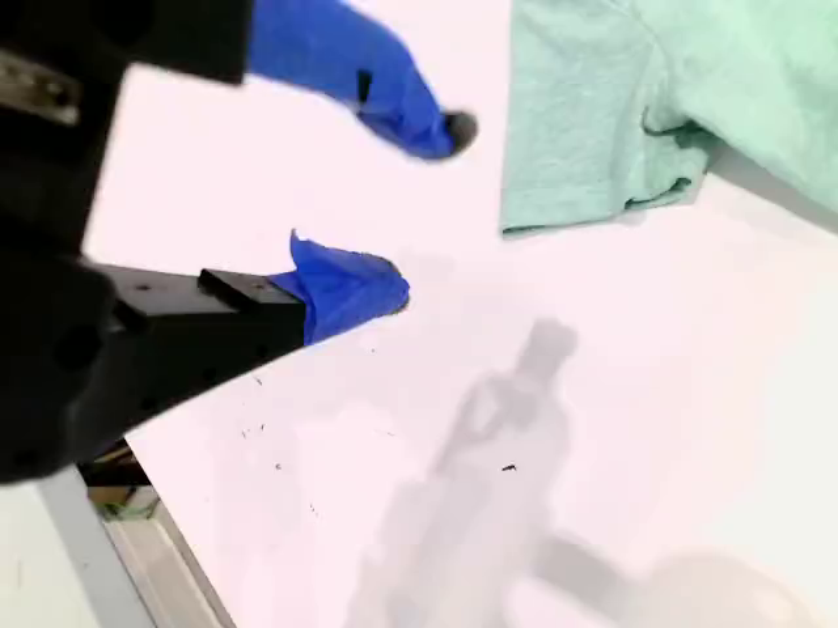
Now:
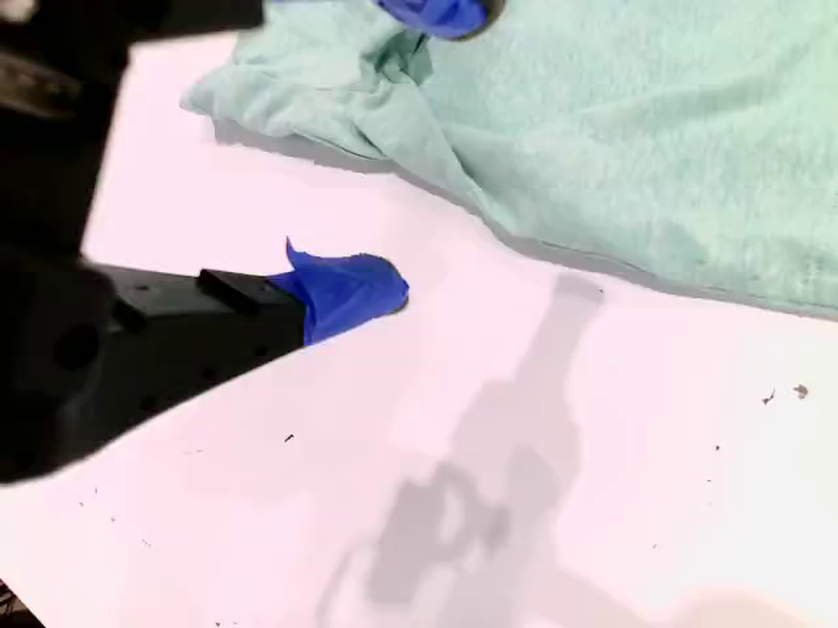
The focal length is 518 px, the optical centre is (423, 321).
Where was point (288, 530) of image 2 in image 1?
[527, 587]
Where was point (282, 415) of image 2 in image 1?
[534, 433]
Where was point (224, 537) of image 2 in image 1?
[424, 550]
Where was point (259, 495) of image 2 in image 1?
[485, 522]
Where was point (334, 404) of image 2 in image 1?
[630, 452]
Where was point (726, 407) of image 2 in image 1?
out of view
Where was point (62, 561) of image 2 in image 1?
[210, 480]
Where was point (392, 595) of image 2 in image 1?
out of view
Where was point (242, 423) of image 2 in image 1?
[467, 419]
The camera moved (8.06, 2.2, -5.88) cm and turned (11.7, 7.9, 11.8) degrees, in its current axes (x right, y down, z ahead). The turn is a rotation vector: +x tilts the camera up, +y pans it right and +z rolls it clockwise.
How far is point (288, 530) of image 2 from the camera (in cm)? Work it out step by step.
Same point in image 1: (527, 587)
Lens distortion: small
With the camera's turn undone = (527, 587) rotated by (-11.7, -7.9, -11.8) degrees = (532, 704)
Parallax in x = 532 − 288 = 244 px
Pixels from centre = 532 − 423 = 109 px
Depth = (focal length × move right − pixels from centre × move ahead) ÷ parallax = (518 × 8.06 − 109 × (-5.88)) ÷ 244 = (4175.08 − (-640.92)) ÷ 244 = 4816 ÷ 244 = 19.7 cm
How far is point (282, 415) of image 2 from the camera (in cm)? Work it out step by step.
Same point in image 1: (534, 433)
Lens distortion: small
With the camera's turn undone = (534, 433) rotated by (-11.7, -7.9, -11.8) degrees = (498, 526)
Parallax in x = 498 − 282 = 216 px
Pixels from centre = 498 − 423 = 75 px
Depth = (focal length × move right − pixels from centre × move ahead) ÷ parallax = (518 × 8.06 − 75 × (-5.88)) ÷ 216 = (4175.08 − (-441)) ÷ 216 = 4616.08 ÷ 216 = 21.4 cm
